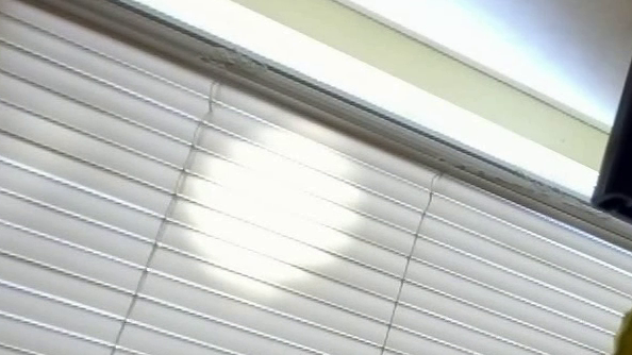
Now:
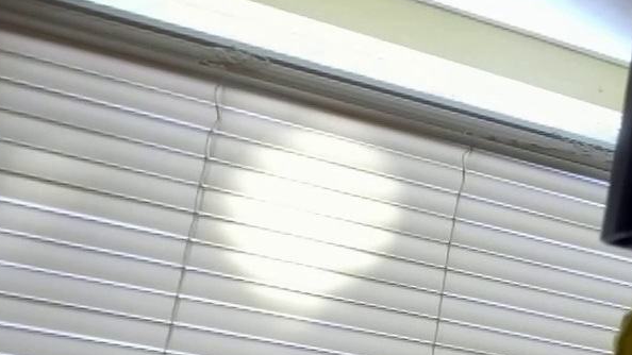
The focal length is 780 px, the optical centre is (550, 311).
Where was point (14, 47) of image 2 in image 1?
[26, 17]
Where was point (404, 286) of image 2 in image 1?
[363, 290]
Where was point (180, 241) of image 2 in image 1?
[156, 219]
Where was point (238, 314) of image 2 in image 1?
[202, 294]
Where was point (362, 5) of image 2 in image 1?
[357, 32]
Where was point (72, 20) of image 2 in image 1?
[86, 2]
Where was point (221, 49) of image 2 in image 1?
[223, 49]
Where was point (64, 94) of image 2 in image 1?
[67, 67]
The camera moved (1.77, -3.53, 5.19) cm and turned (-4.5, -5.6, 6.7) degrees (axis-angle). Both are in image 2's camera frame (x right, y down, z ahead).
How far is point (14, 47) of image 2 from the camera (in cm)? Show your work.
Same point in image 1: (26, 17)
Lens distortion: small
Without the rotation = (26, 17) rotated by (4.5, 5.6, -6.7) degrees = (85, 23)
Shift in x = 85 - 14 = 71 px
Pixels from centre = 85 - 550 = -465 px
Depth = (focal length · move right - pixels from centre · move ahead) / shift = (780 · 1.77 - (-465) · 5.19) / 71 = (1380.6 - (-2413.35)) / 71 = 3793.95 / 71 = 53.4 cm
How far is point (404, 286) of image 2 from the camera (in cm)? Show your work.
Same point in image 1: (363, 290)
Lens distortion: small
Without the rotation = (363, 290) rotated by (4.5, 5.6, -6.7) degrees = (437, 247)
Shift in y = 247 - 286 = -39 px
Pixels from centre = 247 - 311 = -64 px
Depth = (focal length · move down - pixels from centre · move ahead) / shift = (780 · (-3.53) - (-64) · 5.19) / (-39) = (-2753.4 - (-332.16)) / (-39) = -2421.24 / (-39) = 62.1 cm
